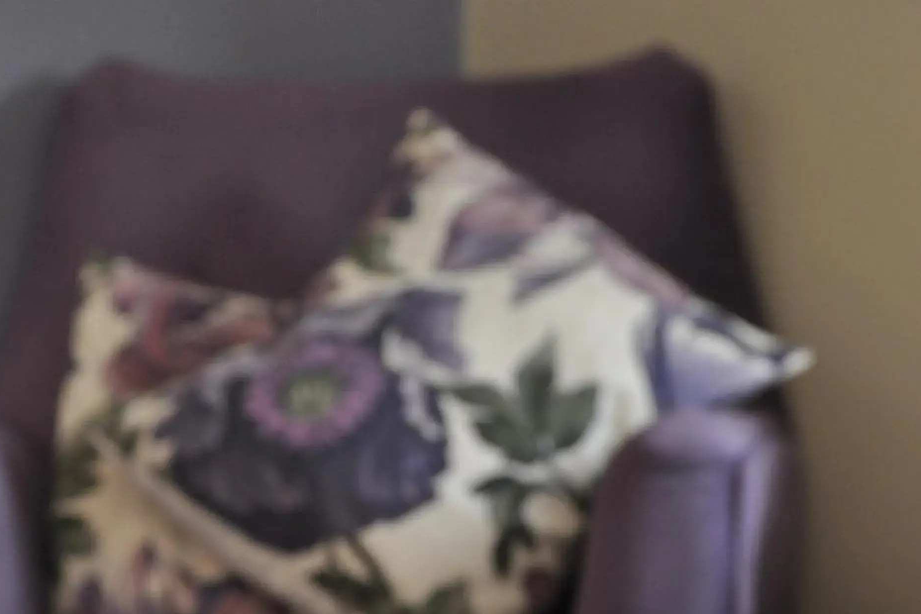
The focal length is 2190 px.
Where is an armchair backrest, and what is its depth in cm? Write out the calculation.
Pixel: (325, 176)
Endpoints: (40, 223), (723, 158)
Span in pixels = √((723 − 40)² + (223 − 158)²) = 686 px
Actual span ≈ 60.7 cm
Depth = focal length × actual span / span in pixels = 2190 × 60.7 / 686 = 193.8 cm
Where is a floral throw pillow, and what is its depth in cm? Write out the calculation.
Pixel: (425, 421)
Endpoints: (157, 581), (668, 278)
Span in pixels = √((668 − 157)² + (581 − 278)²) = 594 px
Actual span ≈ 43.5 cm
Depth = focal length × actual span / span in pixels = 2190 × 43.5 / 594 = 160.4 cm
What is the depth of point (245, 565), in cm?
160.6
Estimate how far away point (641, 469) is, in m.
1.432
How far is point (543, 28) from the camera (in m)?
2.170
